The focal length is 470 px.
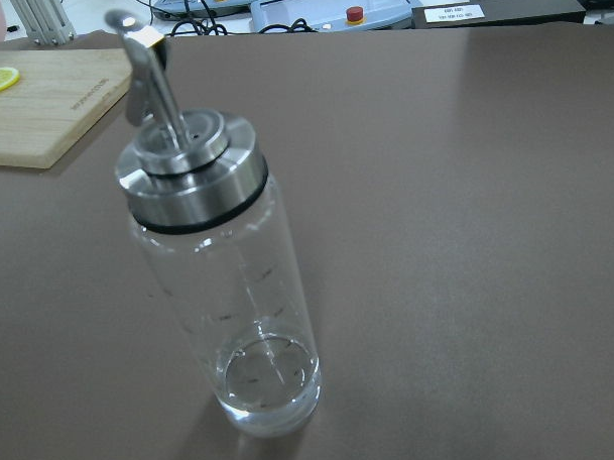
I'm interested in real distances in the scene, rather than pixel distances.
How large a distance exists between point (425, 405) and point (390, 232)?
132 mm

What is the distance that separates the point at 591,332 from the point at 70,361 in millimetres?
323

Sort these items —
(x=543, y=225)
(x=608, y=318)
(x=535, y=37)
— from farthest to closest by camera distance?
(x=535, y=37)
(x=543, y=225)
(x=608, y=318)

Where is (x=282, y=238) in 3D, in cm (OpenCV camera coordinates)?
(-1.0, 0.3, 18.6)

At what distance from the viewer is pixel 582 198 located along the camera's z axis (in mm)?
345

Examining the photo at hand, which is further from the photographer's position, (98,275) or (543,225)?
(98,275)

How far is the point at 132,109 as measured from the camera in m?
0.151

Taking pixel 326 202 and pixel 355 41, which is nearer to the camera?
pixel 326 202

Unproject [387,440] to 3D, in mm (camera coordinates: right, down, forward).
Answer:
(42, 110, 244)

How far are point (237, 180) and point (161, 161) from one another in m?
0.025

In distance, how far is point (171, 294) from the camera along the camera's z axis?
0.574 feet

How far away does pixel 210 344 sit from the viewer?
193mm

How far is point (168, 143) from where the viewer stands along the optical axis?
15.3 centimetres

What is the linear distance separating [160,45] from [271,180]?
0.060 metres

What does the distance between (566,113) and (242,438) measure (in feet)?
1.254

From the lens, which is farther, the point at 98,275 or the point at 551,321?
the point at 98,275

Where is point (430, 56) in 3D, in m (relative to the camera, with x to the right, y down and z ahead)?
(0.139, -0.196, 0.527)

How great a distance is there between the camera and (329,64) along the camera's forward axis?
21.57 inches

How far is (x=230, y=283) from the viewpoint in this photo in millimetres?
169

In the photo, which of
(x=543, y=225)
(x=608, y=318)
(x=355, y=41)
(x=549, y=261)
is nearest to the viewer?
(x=608, y=318)

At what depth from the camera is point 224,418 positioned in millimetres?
264

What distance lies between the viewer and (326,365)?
0.279m

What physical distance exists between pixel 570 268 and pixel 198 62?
497 mm
